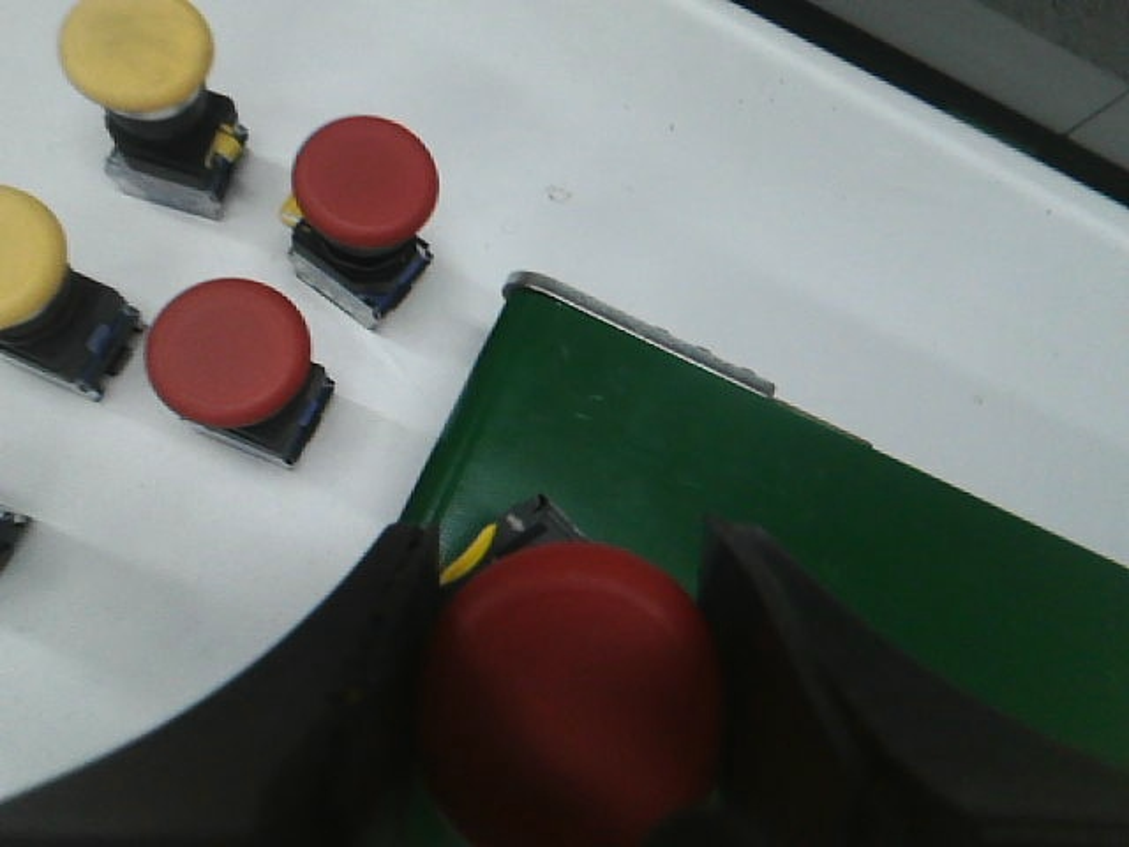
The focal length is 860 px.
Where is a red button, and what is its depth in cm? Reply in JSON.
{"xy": [230, 343], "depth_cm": 21.2}
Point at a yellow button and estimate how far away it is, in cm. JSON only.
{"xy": [134, 53], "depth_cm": 22.8}
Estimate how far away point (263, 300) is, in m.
0.216
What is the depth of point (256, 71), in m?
0.313
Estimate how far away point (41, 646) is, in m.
0.254
